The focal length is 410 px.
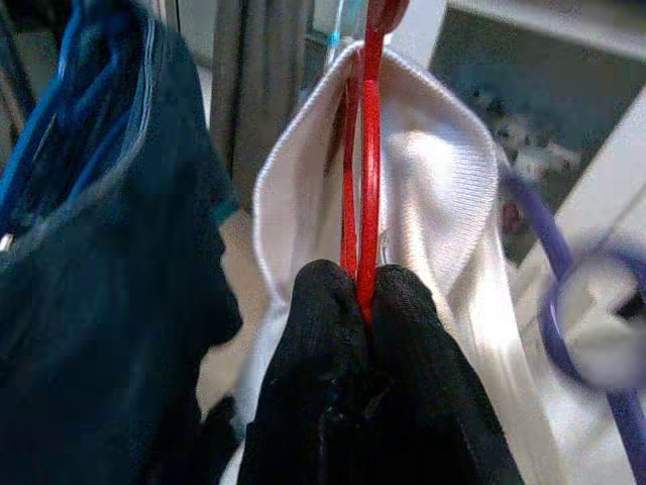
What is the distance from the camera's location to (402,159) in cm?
12.8

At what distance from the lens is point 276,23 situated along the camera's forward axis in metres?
0.888

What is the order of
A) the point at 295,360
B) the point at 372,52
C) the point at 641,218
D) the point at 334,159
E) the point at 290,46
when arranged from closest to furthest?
1. the point at 295,360
2. the point at 372,52
3. the point at 334,159
4. the point at 641,218
5. the point at 290,46

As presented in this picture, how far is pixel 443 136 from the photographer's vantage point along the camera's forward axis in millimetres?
121

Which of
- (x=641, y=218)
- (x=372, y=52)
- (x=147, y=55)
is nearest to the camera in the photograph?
(x=372, y=52)

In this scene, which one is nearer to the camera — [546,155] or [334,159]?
[334,159]

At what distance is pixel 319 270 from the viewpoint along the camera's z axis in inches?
3.51

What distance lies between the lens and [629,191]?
49.1cm

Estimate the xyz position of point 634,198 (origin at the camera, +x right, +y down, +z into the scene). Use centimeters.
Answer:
(37.7, -5.0, 49.2)

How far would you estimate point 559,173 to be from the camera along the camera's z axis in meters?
0.548

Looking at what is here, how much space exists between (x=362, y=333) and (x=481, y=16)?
52.3cm

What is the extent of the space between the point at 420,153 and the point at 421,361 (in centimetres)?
7.7

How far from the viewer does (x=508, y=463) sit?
0.181ft

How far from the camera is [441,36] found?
524mm

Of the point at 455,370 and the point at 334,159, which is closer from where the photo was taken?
the point at 455,370

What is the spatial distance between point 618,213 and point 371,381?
58.1cm

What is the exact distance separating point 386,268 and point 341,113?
2.24 inches

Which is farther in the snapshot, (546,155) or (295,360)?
(546,155)

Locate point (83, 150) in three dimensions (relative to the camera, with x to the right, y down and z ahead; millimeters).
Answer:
(-155, -58, 266)

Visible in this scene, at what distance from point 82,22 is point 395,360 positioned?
0.851 ft

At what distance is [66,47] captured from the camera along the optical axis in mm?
236

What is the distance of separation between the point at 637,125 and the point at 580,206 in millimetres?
119

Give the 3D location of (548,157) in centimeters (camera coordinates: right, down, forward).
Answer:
(30.6, -11.1, 55.0)
